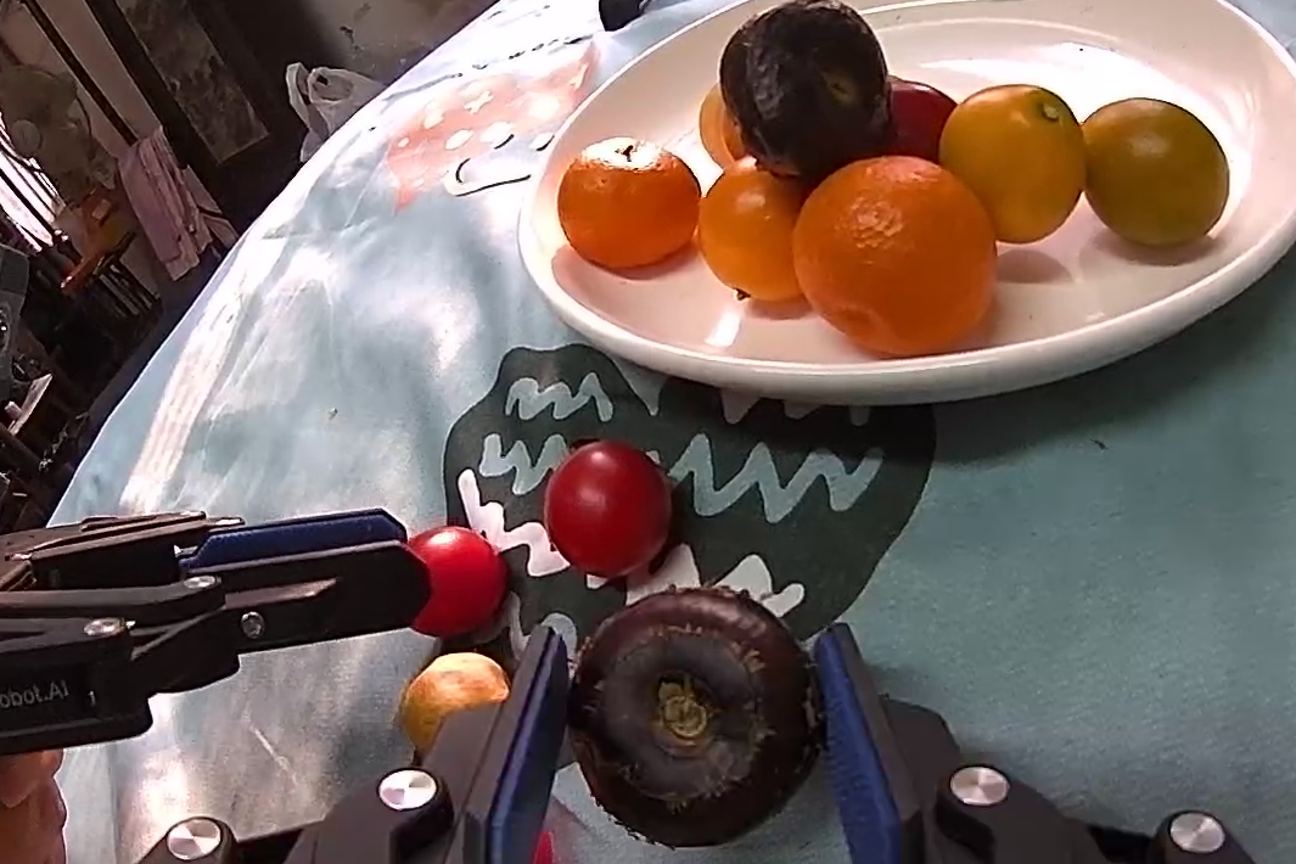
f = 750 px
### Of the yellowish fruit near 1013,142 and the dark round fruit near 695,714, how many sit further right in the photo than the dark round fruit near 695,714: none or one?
One

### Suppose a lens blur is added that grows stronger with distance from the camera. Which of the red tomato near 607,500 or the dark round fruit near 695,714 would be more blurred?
The red tomato

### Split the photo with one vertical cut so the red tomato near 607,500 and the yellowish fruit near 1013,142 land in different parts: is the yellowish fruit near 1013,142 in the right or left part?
Right

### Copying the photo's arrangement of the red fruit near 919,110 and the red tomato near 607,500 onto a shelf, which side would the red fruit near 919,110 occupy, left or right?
Right

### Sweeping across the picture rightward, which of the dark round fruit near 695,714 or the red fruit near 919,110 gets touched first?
The dark round fruit

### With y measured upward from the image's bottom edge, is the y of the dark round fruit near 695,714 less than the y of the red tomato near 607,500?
Yes

